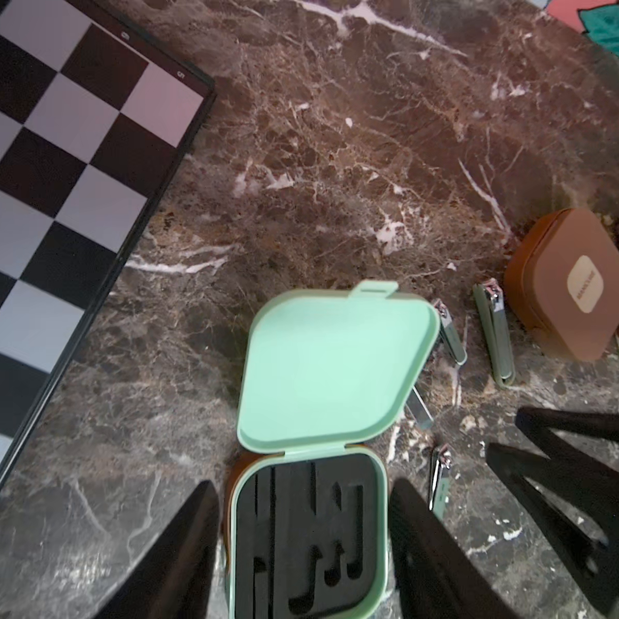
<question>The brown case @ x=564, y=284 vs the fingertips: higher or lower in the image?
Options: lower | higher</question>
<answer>higher</answer>
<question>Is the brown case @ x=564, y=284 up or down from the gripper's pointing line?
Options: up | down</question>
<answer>down</answer>
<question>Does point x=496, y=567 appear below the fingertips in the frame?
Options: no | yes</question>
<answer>yes</answer>
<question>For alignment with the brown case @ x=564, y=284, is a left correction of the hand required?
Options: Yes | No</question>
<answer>No</answer>
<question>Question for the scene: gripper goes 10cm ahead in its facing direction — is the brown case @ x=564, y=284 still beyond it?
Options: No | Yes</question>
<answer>Yes</answer>
